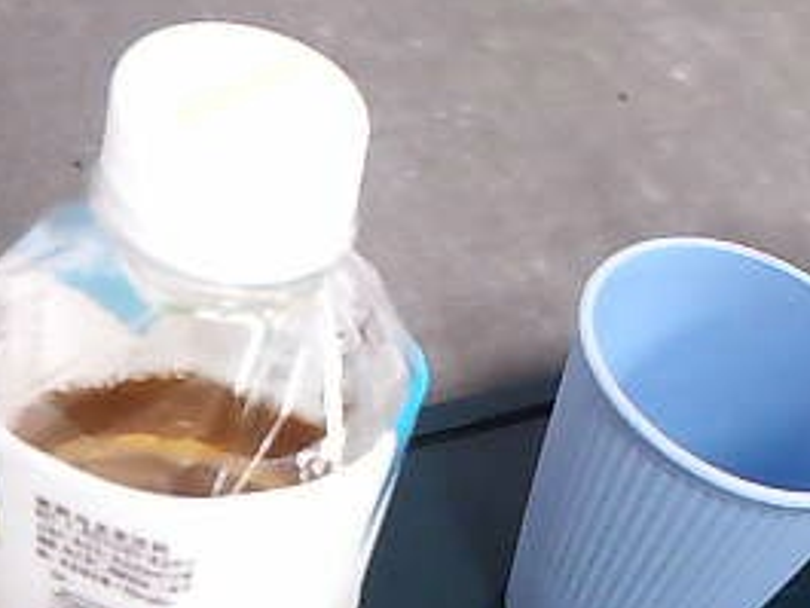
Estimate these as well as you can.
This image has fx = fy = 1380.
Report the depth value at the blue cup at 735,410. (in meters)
Somewhere near 0.369 m.
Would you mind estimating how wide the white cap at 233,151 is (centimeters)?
It measures about 2.9 cm.
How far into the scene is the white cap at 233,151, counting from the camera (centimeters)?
I'd say 15.8 cm.
